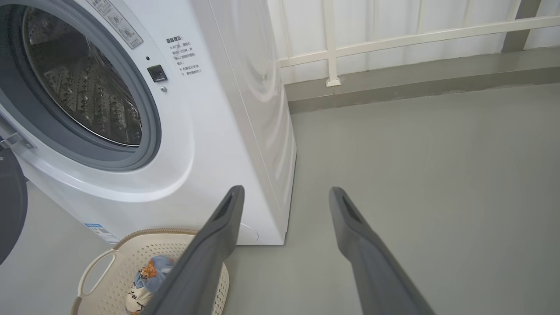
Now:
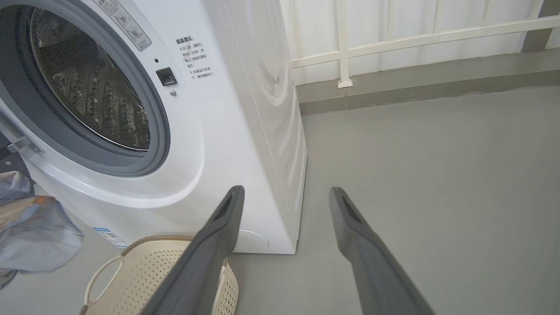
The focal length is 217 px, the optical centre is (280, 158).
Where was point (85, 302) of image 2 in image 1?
[79, 294]
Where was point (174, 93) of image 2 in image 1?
[164, 89]
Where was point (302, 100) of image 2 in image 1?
[290, 99]
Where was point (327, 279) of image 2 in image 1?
[313, 268]
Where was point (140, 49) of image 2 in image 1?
[132, 47]
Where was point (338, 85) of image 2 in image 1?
[327, 83]
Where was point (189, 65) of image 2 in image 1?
[178, 63]
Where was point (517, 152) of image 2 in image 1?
[494, 147]
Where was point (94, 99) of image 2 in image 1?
[85, 97]
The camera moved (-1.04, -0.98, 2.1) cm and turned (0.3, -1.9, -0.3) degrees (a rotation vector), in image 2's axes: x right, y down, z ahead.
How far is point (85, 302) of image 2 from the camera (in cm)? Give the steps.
Match in image 1: (79, 294)
Lens distortion: too large to triangulate
Depth ≈ 40.1 cm
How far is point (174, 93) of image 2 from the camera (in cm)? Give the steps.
Match in image 1: (164, 89)
Lens distortion: small
With the camera's turn undone = (164, 89) rotated by (-0.3, 1.9, 0.3) degrees = (174, 91)
Parallax in y = 91 − 93 = -2 px, too small to triangulate
Depth ≈ 29.8 cm
